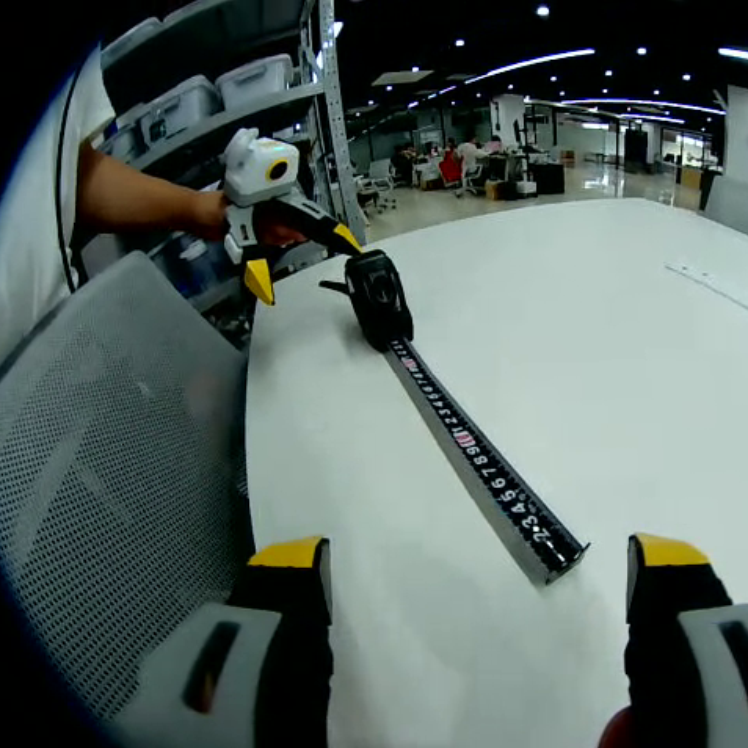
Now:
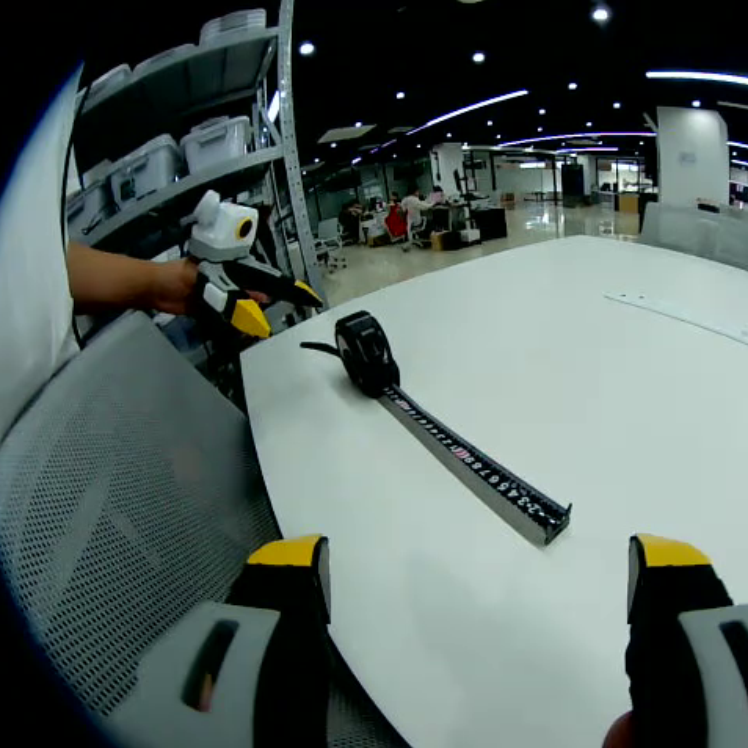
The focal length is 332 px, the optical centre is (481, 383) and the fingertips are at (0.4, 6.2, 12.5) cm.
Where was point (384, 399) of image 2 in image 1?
[390, 354]
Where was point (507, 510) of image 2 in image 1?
[506, 529]
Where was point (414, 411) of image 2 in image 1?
[421, 374]
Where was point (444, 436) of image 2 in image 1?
[449, 412]
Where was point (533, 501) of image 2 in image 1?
[543, 524]
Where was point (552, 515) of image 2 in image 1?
[563, 549]
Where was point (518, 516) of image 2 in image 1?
[517, 543]
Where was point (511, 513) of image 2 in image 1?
[510, 536]
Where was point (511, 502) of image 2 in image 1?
[514, 521]
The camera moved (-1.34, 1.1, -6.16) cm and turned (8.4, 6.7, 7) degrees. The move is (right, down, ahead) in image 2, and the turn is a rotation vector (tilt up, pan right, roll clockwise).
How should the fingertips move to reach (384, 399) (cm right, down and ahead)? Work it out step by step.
Match in image 1: (390, 354)
Lens distortion: small
Without the rotation = (390, 354) rotated by (-8.4, -6.7, -7) degrees = (347, 417)
Shift in x = 347 - 384 = -37 px
Pixels from centre = 347 - 481 = -134 px
Depth = (focal length · move right - pixels from centre · move ahead) / shift = (332 · (-1.34) - (-134) · (-6.16)) / (-37) = (-444.88 - 825.44) / (-37) = -1270.32 / (-37) = 34.3 cm
Right of the camera ≈ -10.2 cm
Down from the camera ≈ 1.6 cm
From the fingertips = (right, down, depth) - fingertips = (-10.2, 1.6, 34.3) - (0.4, 6.2, 12.5) = (-10.6, -4.6, 21.8) cm
Between the fingers? no
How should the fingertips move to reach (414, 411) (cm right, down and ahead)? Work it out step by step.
Match in image 1: (421, 374)
Lens distortion: small
Without the rotation = (421, 374) rotated by (-8.4, -6.7, -7) degrees = (382, 433)
Shift in x = 382 - 414 = -32 px
Pixels from centre = 382 - 481 = -99 px
Depth = (focal length · move right - pixels from centre · move ahead) / shift = (332 · (-1.34) - (-99) · (-6.16)) / (-32) = (-444.88 - 609.84) / (-32) = -1054.72 / (-32) = 33.0 cm
Right of the camera = (x - centre x) · depth / focal length = (414 - 481) · 33.0 / 332 = -6.7 cm
Down from the camera = (y - centre y) · depth / focal length = (411 - 383) · 33.0 / 332 = 2.8 cm
From the fingertips = (right, down, depth) - fingertips = (-6.7, 2.8, 33.0) - (0.4, 6.2, 12.5) = (-7.1, -3.4, 20.5) cm
Between the fingers? no
